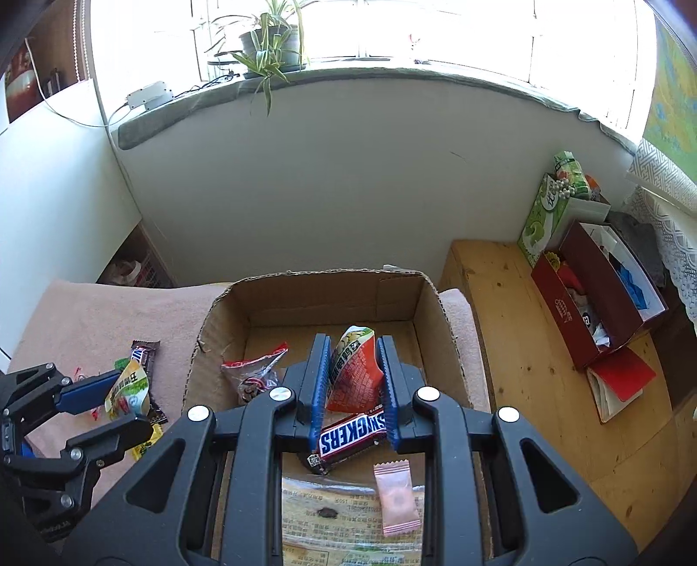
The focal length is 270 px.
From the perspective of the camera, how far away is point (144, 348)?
0.707 ft

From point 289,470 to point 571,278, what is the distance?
678 millimetres

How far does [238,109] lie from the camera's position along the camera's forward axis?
46.0cm

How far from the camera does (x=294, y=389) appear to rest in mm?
81

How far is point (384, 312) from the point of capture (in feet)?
0.769

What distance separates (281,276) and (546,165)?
68.3 cm

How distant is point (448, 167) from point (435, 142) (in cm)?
7.1

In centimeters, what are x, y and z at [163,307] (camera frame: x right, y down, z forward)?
(-22.7, 4.0, 26.8)

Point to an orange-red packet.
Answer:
(355, 375)

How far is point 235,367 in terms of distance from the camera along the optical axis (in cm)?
18.0

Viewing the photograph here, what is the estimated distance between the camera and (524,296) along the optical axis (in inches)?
22.14

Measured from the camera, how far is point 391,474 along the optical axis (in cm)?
12.6

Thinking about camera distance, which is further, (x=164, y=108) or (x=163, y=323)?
(x=164, y=108)

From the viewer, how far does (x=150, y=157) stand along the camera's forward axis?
52.0cm

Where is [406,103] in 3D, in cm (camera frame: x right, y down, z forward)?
(11.3, -34.6, 45.5)

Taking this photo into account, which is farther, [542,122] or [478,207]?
[478,207]

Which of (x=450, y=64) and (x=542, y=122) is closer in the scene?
(x=542, y=122)

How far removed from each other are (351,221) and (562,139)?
601 mm
